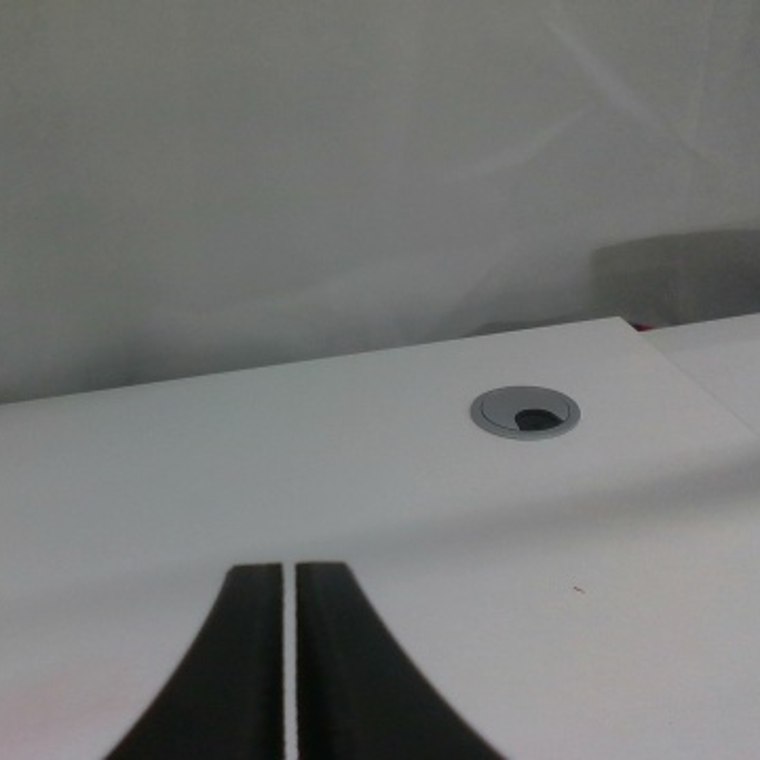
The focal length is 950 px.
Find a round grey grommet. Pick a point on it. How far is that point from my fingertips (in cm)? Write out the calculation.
Where the fingertips would meet: pixel (303, 642), depth ≈ 11.9 cm
Round grey grommet: pixel (522, 412), depth ≈ 52.1 cm
Forward = object depth − fingertip depth = 52.1 − 11.9 = 40.2 cm
Right of the fingertips ≈ 14.4 cm
Down from the fingertips ≈ -1.7 cm
Distance = √(forward² + right² + down²) = √(40.2² + 14.4² + (-1.7)²) = 42.7 cm
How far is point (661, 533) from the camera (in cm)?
42.1
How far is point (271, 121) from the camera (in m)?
0.556
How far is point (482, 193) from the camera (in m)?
0.613
